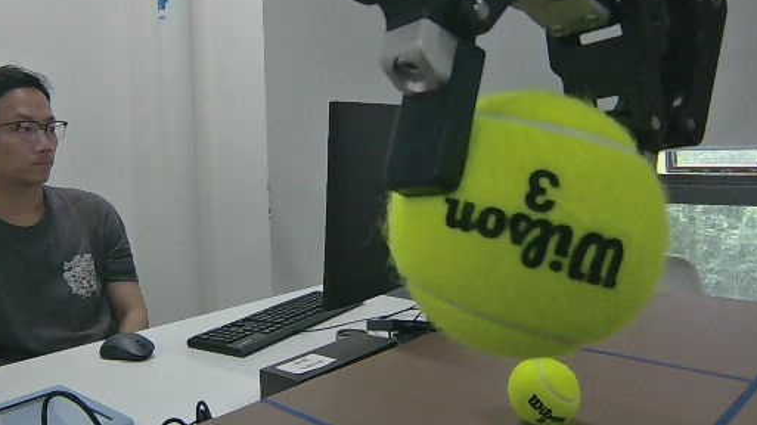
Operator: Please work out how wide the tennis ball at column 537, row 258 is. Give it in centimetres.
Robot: ~7.3cm.
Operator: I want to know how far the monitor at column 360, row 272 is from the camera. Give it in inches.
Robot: ~43.0in.
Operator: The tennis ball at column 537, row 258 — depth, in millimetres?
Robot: ~172mm.
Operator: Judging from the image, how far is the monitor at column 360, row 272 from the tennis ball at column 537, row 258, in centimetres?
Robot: ~93.3cm.
